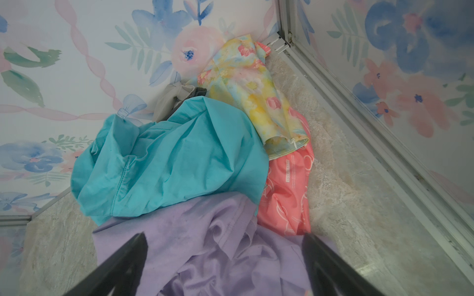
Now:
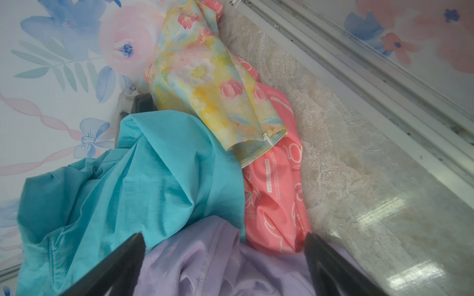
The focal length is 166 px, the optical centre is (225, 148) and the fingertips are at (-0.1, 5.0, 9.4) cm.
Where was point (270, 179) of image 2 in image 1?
[289, 173]
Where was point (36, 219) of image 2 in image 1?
[121, 142]
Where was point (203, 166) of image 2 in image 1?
[241, 150]
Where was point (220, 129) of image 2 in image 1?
[265, 124]
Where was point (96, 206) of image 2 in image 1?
[157, 151]
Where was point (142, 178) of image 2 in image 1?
[198, 142]
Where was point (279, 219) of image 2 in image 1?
[289, 205]
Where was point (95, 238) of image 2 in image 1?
[157, 172]
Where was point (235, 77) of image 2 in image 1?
[277, 96]
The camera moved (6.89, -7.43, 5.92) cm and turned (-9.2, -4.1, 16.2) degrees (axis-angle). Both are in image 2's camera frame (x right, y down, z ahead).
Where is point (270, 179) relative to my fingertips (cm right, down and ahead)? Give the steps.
In image 1: (289, 173)
Lens distortion: small
Without the rotation = (289, 173) rotated by (9.2, 4.1, -16.2) degrees = (304, 126)
Parallax in y = 126 - 179 = -53 px
Pixels from centre = 126 - 148 = -22 px
Depth = (focal length * move down - pixels from centre * move ahead) / parallax = (166 * (-7.43) - (-22) * 5.92) / (-53) = (-1233.38 - (-130.24)) / (-53) = -1103.14 / (-53) = 20.8 cm
Right of the camera: about 5.7 cm
Down from the camera: about 3.7 cm
Offset = (right, down, depth) - fingertips = (5.7, 3.7, 20.8) - (-0.1, 5.0, 9.4) = (5.8, -1.3, 11.4) cm
Between the fingers? no
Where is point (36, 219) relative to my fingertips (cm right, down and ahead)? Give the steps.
In image 1: (121, 142)
Lens distortion: small
Without the rotation = (121, 142) rotated by (9.2, 4.1, -16.2) degrees = (135, 143)
Parallax in x = 135 - 36 = 99 px
Pixels from centre = 135 - 225 = -90 px
Depth = (focal length * move right - pixels from centre * move ahead) / parallax = (166 * 6.89 - (-90) * 5.92) / 99 = (1143.74 - (-532.8)) / 99 = 1676.54 / 99 = 16.9 cm
Right of the camera: about -19.2 cm
Down from the camera: about 6.9 cm
Offset = (right, down, depth) - fingertips = (-19.2, 6.9, 16.9) - (-0.1, 5.0, 9.4) = (-19.1, 1.9, 7.5) cm
Between the fingers? no
